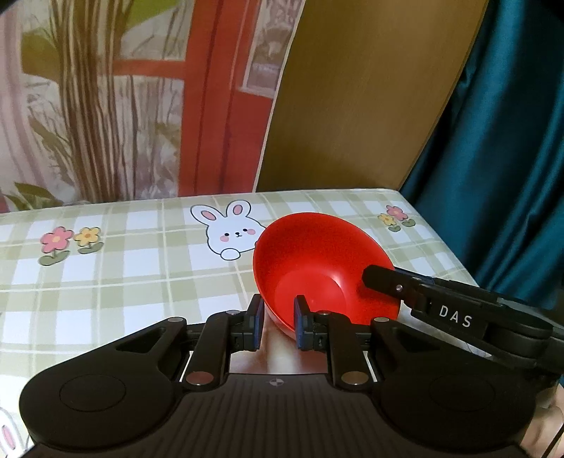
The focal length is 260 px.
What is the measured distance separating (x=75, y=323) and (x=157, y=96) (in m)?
0.230

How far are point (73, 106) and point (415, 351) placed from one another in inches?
13.15

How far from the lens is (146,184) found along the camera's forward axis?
30.5 cm

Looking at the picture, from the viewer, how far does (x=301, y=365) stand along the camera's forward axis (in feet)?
0.619

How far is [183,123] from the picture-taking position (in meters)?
0.261

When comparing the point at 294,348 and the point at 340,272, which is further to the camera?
the point at 340,272

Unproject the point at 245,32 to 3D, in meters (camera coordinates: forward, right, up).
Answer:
(0.206, -0.033, 0.208)

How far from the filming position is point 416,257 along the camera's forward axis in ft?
1.058

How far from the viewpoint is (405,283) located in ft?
0.502

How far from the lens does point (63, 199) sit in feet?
0.876

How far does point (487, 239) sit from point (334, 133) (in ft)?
1.134

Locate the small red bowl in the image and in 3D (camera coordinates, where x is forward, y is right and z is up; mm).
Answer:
(317, 261), at (223, 34, -20)

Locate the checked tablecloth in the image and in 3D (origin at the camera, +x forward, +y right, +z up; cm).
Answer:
[141,275], at (21.0, -12.1, -3.3)

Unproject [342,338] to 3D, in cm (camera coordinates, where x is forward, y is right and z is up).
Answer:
(8.1, 2.1, -3.3)

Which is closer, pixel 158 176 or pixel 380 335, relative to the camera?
pixel 380 335

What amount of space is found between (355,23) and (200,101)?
0.218m

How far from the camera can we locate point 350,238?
0.213 m

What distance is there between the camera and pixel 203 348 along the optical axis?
2.89 inches

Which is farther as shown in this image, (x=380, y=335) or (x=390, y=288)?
(x=390, y=288)
